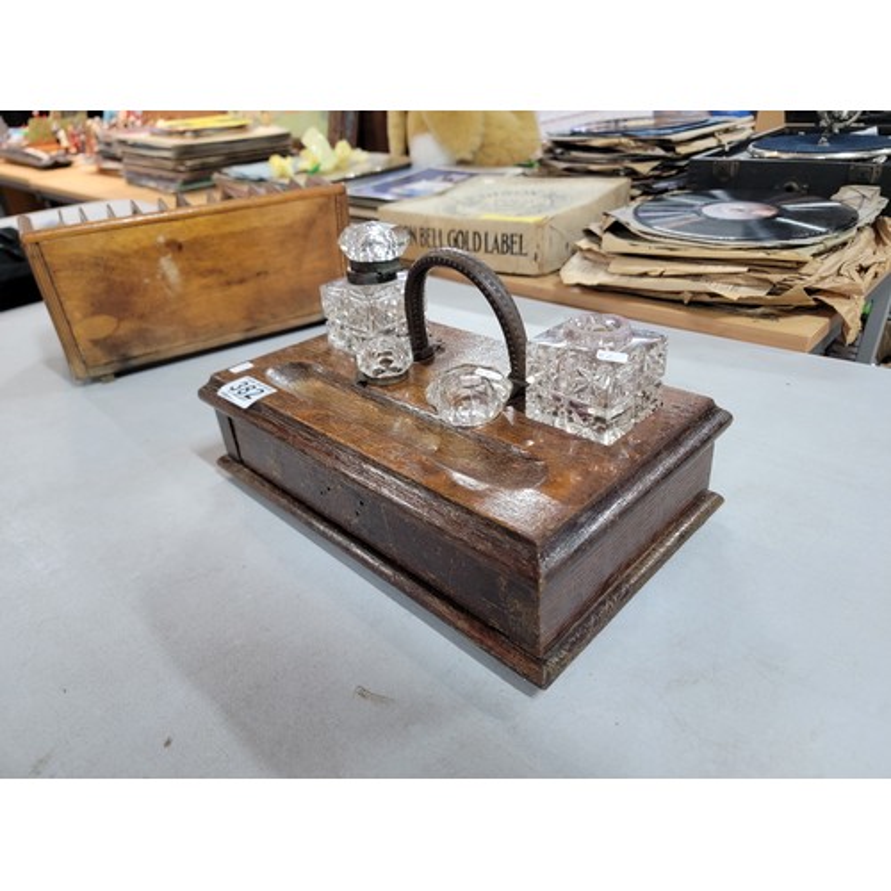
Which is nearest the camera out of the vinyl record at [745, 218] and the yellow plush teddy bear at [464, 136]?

the vinyl record

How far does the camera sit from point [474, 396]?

0.765 metres

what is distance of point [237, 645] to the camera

0.725 metres

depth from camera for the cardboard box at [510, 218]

1.163 metres

